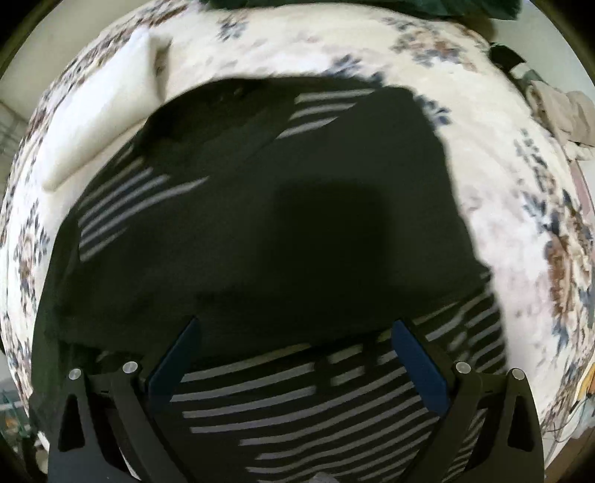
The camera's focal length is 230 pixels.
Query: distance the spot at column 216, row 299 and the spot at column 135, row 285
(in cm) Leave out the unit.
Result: 8.1
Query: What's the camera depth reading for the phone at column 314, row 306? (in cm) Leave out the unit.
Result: Can't see any phone
